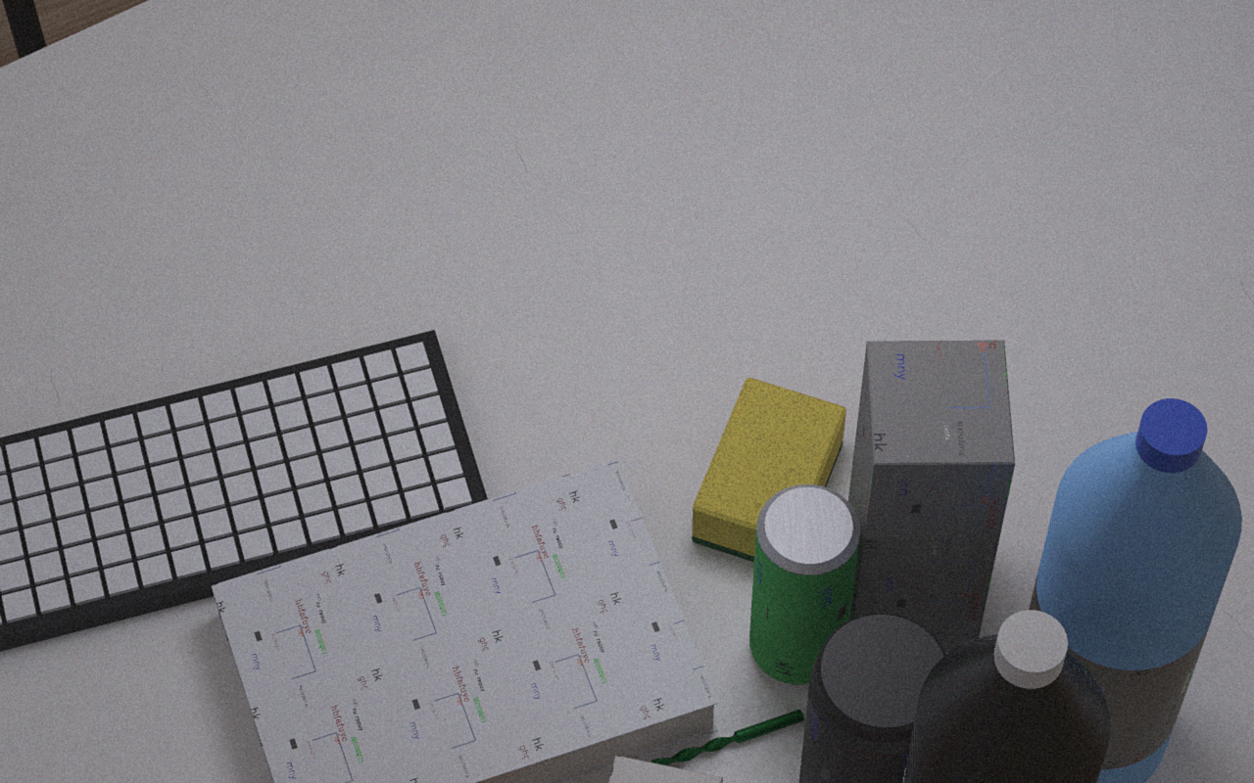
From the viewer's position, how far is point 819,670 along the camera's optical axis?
4.680ft

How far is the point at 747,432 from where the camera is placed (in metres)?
1.625

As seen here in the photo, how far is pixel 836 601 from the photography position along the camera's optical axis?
59.43 inches

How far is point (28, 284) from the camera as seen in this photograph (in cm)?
172.9

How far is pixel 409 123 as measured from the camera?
1791 mm

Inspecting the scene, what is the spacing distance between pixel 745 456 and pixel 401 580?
0.203 meters

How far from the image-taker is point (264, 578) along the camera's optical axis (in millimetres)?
1583

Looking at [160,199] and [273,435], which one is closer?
[273,435]

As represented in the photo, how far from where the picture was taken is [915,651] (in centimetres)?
143.1

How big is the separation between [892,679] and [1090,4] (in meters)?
0.590

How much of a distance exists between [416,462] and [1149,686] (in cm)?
44.3

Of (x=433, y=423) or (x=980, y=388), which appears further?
(x=433, y=423)

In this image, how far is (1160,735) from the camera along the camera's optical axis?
4.931 ft

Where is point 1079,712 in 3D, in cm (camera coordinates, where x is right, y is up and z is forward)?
(20.0, -14.2, 128.5)

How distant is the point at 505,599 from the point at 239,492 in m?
0.171

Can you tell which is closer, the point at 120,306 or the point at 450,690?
the point at 450,690

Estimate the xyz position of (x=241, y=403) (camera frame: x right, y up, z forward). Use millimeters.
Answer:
(-220, -7, 1664)

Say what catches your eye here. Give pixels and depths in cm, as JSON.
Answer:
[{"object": "bottle", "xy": [1140, 573], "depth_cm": 134.6}]
